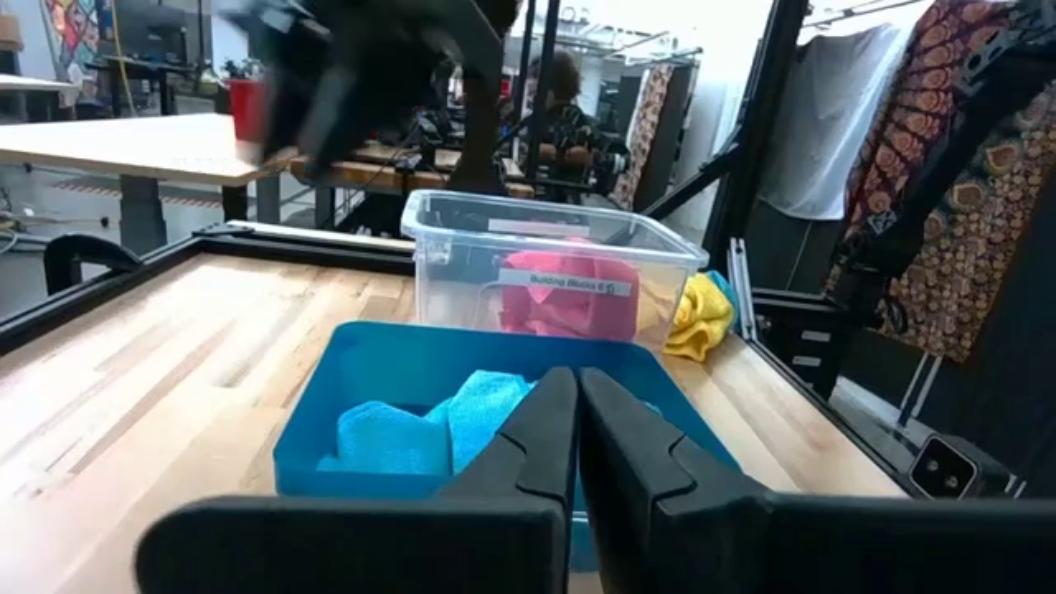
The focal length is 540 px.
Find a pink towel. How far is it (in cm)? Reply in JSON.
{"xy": [545, 311], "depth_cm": 45.2}
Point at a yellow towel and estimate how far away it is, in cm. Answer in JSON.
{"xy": [705, 311], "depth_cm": 65.6}
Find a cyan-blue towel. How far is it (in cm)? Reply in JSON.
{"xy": [393, 443], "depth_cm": 32.4}
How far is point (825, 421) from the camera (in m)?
0.527
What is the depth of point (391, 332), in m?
0.410
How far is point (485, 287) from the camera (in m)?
0.442
